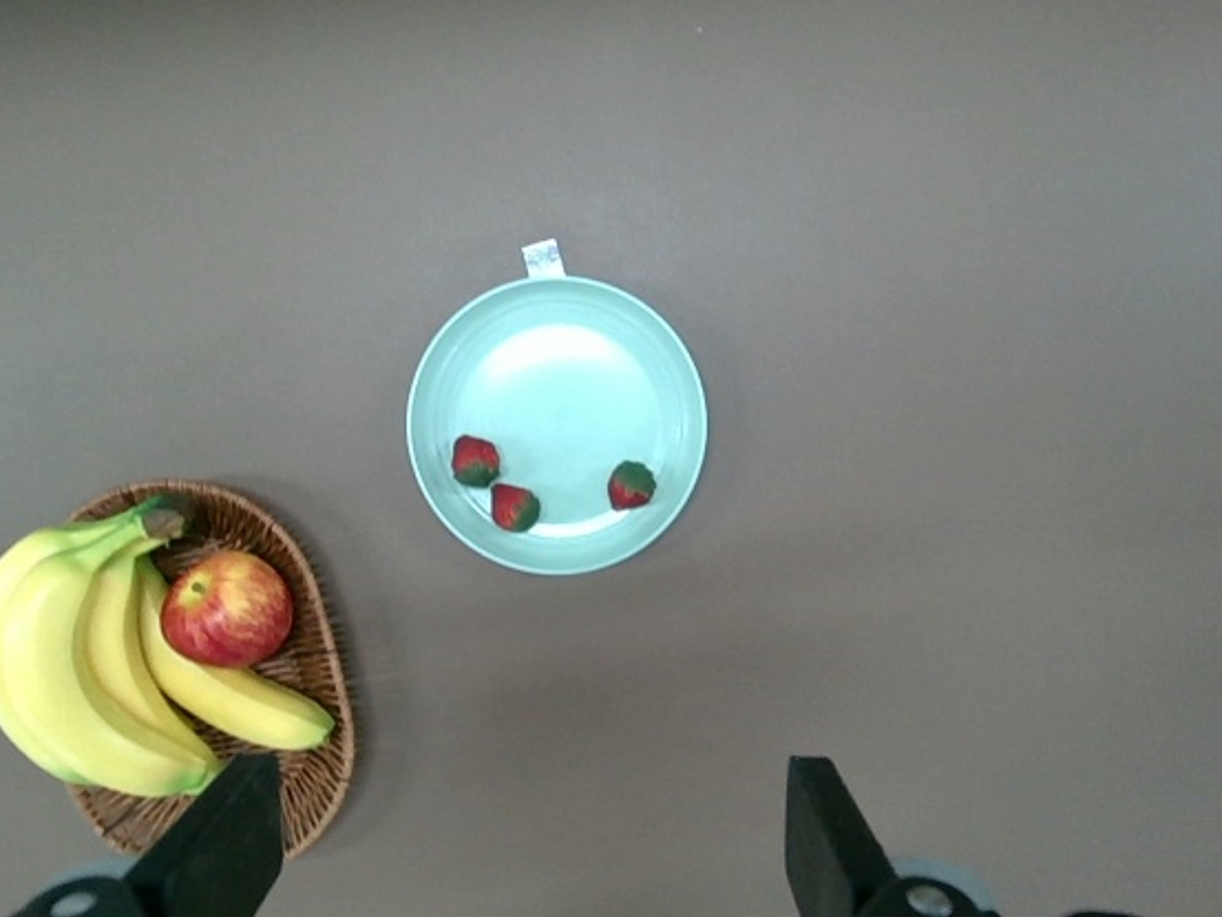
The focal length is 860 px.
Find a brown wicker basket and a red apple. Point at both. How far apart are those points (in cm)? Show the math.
Brown wicker basket: pixel (310, 772), depth ≈ 59.0 cm
Red apple: pixel (226, 606), depth ≈ 52.5 cm
Difference across the image ≈ 13.0 cm
Depth difference = 59.0 − 52.5 = 6.5 cm
Distance = √(difference across the image² + depth difference²) = √(13.0² + 6.5²) = 14.5 cm
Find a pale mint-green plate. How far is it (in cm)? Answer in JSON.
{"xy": [562, 354], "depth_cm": 57.8}
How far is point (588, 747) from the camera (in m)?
0.604
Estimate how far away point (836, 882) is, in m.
0.118
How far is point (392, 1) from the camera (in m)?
0.567
